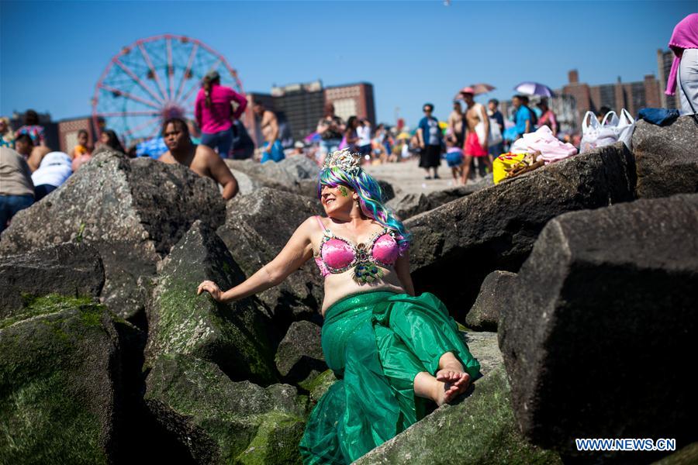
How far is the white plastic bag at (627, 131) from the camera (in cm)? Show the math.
Endpoints: (622, 108), (629, 148)
True span ≈ 34.2 cm
Span in the image = √((629 − 622)² + (148 − 108)²) = 41 px
Focal length ≈ 700 px
Depth = focal length × true span / span in the image = 700 × 34.2 / 41 = 583.9 cm
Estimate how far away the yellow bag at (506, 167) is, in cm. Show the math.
Endpoints: (522, 153), (494, 184)
True span ≈ 33.6 cm
Span in the image = √((522 − 494)² + (184 − 153)²) = 42 px
Depth = focal length × true span / span in the image = 700 × 33.6 / 42 = 560.0 cm
